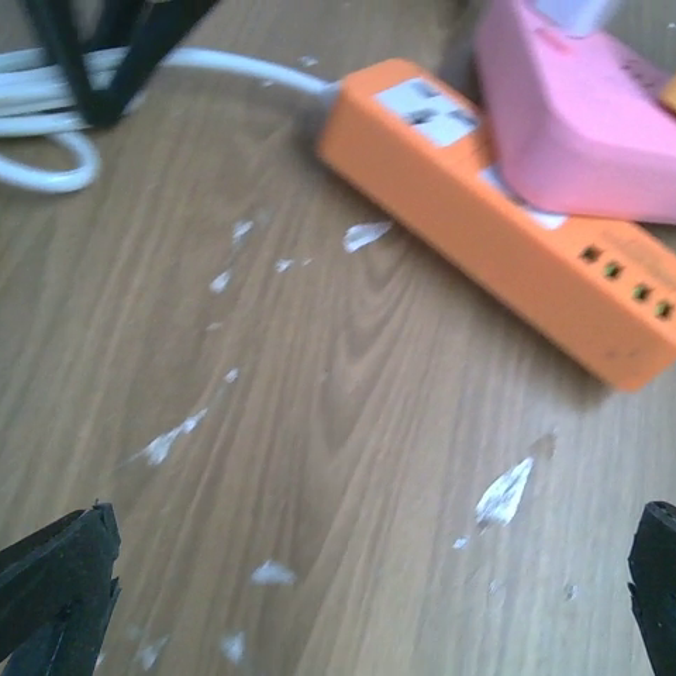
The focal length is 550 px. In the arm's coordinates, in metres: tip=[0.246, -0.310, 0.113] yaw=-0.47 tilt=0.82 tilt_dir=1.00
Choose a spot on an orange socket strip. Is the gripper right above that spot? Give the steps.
Orange socket strip: pixel (610, 295)
Where the gripper would land: (340, 550)
Offset right in the picture ≈ 0.088 m
Offset up in the picture ≈ 0.079 m
Picture right, in the arm's axes = (cos(yaw), sin(yaw)) = (cos(-0.47), sin(-0.47)) = (0.892, -0.453)
Picture up, in the arm's axes = (-sin(yaw), cos(yaw)) = (0.453, 0.892)
Move = offset right · picture right + offset up · picture up = 0.088 · (0.892, -0.453) + 0.079 · (0.453, 0.892) = (0.114, 0.031) m
Target = tip + move = (0.246, -0.310) + (0.114, 0.031) = (0.360, -0.279) m
Length of the move = √(0.114² + 0.031²) = 0.118 m
Lined up (within 0.02 m)? 0.118 ≥ 0.02, so no
